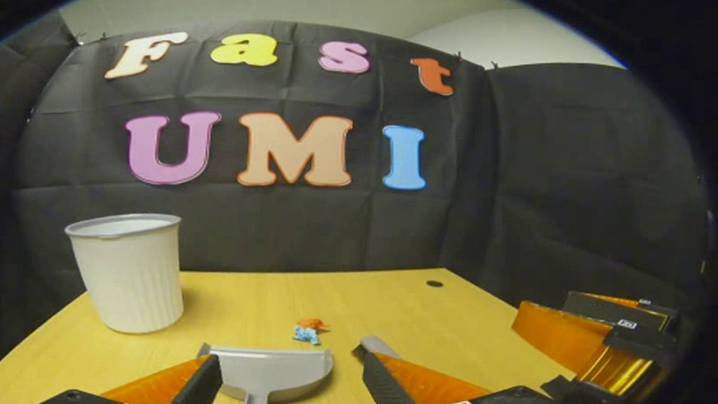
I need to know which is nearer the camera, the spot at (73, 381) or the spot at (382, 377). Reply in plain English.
The closer one is the spot at (382, 377).
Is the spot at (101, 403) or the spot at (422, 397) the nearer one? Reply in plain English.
Looks like the spot at (101, 403).
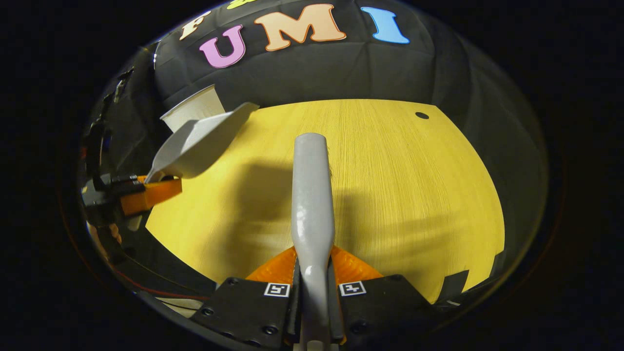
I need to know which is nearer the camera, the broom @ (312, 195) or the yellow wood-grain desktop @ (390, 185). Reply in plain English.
The closer one is the broom.
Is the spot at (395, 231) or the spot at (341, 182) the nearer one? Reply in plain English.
Looks like the spot at (395, 231).
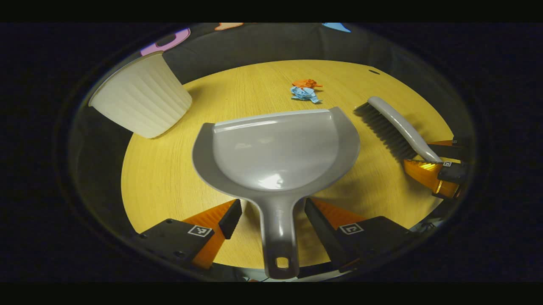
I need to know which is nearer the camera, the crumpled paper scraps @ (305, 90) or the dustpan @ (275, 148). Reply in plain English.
The closer one is the dustpan.
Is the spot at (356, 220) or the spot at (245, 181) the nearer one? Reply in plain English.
Looks like the spot at (356, 220).
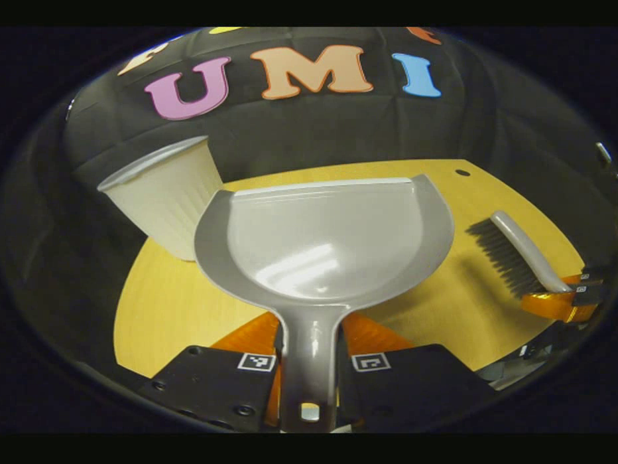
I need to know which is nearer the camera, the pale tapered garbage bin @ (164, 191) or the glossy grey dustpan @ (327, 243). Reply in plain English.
The closer one is the glossy grey dustpan.
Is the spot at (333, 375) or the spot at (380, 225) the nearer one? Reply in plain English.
Looks like the spot at (333, 375).
